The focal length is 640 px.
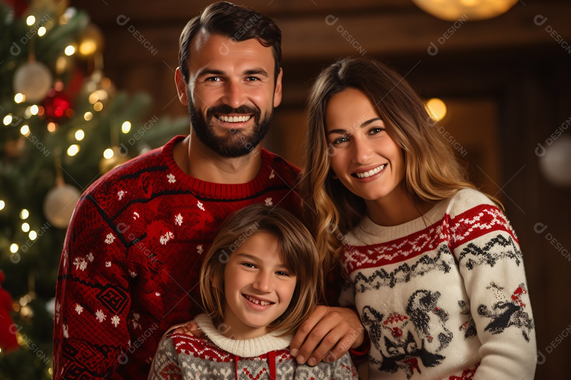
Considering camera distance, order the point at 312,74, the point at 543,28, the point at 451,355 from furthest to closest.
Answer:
1. the point at 312,74
2. the point at 543,28
3. the point at 451,355

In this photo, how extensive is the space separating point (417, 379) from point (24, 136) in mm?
1970

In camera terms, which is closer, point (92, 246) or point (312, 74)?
point (92, 246)

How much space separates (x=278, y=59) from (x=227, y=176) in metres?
0.42

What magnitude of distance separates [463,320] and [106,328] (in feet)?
3.35

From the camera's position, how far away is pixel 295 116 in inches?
296

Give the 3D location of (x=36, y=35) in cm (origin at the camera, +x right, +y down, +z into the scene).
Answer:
(-107, -67, 277)

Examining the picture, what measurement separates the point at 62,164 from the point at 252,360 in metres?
1.54

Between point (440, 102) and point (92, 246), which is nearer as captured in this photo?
point (92, 246)

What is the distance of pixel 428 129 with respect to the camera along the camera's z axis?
1.89m

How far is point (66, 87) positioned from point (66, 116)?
0.19 metres

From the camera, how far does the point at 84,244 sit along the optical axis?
193 cm

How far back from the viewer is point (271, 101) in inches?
79.5

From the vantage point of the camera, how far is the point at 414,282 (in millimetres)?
1757

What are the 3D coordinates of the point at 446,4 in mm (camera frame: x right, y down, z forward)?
(608, -701, 2429)

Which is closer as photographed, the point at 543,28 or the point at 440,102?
the point at 543,28

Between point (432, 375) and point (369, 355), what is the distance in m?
0.22

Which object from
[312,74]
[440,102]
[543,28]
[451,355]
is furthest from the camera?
[440,102]

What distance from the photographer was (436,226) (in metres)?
1.77

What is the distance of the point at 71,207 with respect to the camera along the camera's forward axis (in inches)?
102

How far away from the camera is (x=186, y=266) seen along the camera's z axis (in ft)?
6.42

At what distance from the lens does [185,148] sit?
2.12 meters

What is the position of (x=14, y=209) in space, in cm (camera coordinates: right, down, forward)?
(-118, 8, 283)
